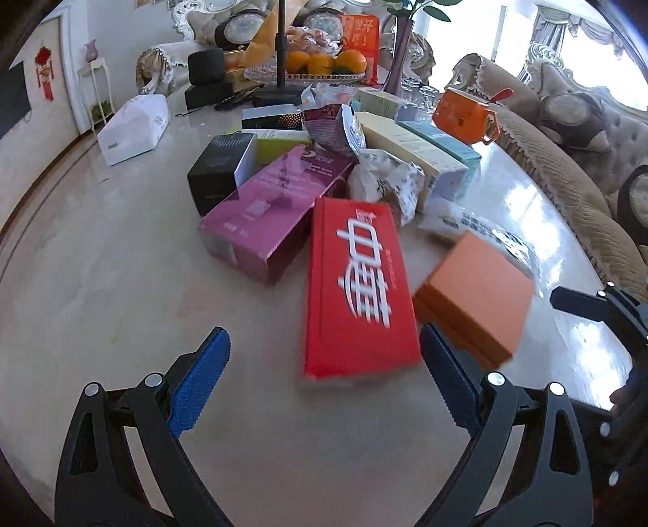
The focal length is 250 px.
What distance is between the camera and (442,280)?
0.399 ft

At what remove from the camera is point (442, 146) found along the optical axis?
191 millimetres

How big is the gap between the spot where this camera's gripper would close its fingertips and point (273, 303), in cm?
3.3

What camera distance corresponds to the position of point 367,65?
0.465 metres

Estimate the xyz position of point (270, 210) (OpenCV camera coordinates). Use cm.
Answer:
(-3.3, -3.3, 14.9)

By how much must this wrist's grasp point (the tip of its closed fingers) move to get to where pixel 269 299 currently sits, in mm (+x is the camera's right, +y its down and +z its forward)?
(-32, -13, 12)

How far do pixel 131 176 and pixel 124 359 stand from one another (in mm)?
235

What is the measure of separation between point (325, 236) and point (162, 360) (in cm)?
11.7

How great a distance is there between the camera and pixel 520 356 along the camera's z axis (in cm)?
12.2

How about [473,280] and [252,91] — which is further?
[252,91]

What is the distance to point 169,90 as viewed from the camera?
93.5 centimetres

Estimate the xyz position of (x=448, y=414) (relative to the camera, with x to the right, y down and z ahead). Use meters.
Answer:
(0.068, 0.081, 0.104)

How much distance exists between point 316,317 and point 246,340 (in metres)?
0.051

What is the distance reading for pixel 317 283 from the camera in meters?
0.109

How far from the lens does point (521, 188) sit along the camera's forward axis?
26.7 cm

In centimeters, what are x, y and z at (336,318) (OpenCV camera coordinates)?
(0.5, 2.2, 9.9)

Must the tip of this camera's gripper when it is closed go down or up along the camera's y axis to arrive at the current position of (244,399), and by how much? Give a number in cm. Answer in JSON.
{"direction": "down", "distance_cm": 3.3}

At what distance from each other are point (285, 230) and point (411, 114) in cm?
28.3

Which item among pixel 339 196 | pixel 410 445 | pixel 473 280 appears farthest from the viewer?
pixel 339 196

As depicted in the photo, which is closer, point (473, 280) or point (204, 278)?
point (473, 280)

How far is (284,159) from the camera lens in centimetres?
18.7

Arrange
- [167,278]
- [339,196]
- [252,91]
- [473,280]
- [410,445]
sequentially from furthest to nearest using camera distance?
[252,91] > [339,196] > [167,278] > [473,280] > [410,445]

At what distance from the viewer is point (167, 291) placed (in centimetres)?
14.0

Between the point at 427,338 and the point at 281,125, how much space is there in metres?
0.249

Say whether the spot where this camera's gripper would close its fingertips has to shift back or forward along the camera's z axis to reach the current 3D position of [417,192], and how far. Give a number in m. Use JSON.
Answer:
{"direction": "forward", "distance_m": 0.038}

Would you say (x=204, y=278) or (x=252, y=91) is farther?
(x=252, y=91)

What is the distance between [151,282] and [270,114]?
207 mm
